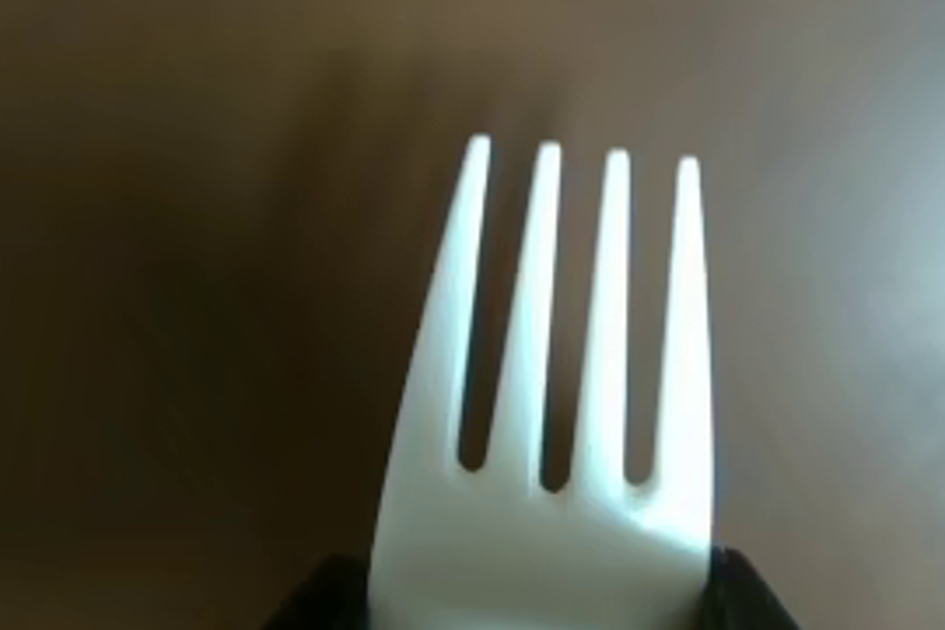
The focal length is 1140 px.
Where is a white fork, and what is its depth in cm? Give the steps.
Position in the image: (537, 586)
Opposite edges: (385, 491), (709, 524)
Size in the image = √((709 - 385)² + (524 - 491)²) = 326 px
Physical size ≈ 2.6 cm
Distance = focal length × physical size / size in the image = 1140 × 2.6 / 326 = 9.1 cm
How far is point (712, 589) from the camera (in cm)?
8.9
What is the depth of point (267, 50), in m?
0.101
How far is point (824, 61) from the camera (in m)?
0.100
